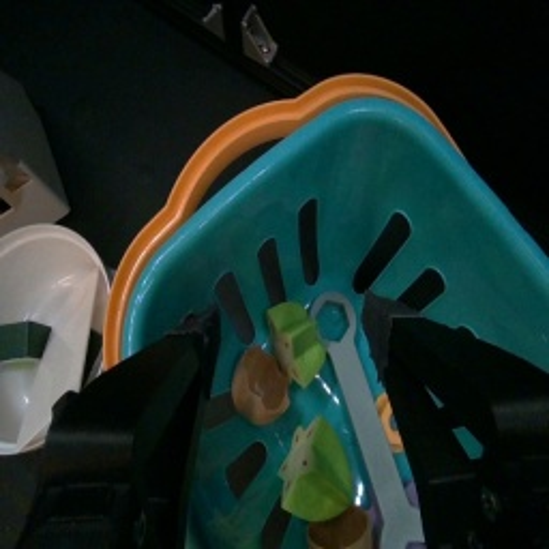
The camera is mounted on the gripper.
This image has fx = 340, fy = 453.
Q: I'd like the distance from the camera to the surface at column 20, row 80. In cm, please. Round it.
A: 35 cm.
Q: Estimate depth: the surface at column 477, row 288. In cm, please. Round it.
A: 18 cm.
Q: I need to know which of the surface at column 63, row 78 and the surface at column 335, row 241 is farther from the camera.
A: The surface at column 63, row 78.
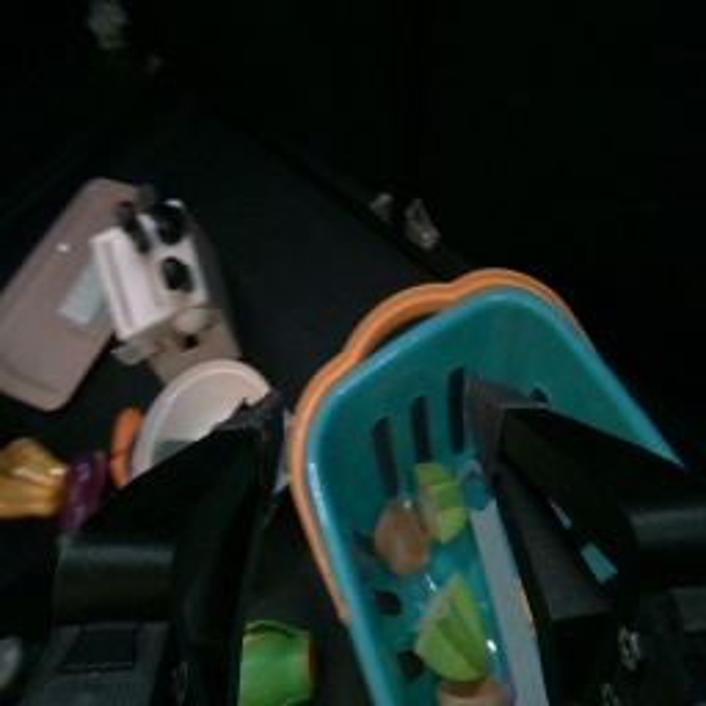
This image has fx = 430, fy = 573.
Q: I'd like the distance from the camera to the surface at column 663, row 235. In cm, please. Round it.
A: 29 cm.
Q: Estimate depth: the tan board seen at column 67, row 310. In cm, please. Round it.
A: 48 cm.
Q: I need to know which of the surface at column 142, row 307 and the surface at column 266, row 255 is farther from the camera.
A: The surface at column 266, row 255.
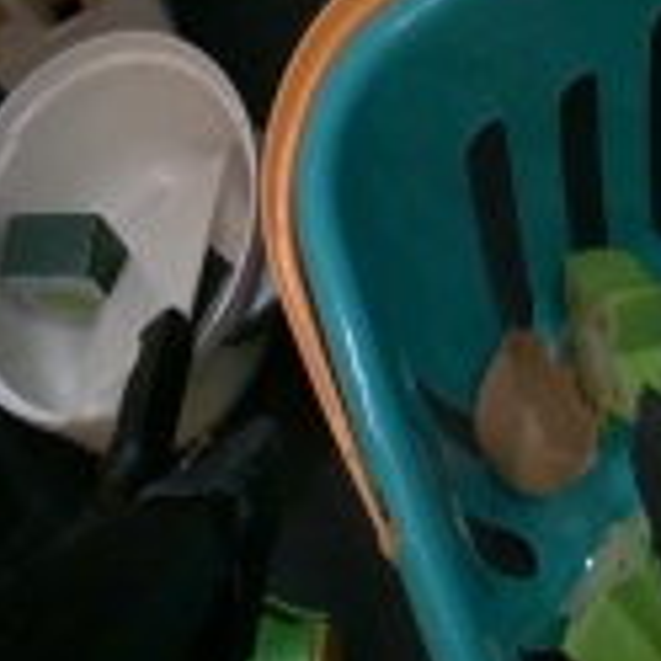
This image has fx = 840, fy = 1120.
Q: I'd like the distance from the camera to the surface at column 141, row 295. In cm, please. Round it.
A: 33 cm.
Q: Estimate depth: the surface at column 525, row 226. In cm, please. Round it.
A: 27 cm.
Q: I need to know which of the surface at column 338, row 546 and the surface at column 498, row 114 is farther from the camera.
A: The surface at column 338, row 546.
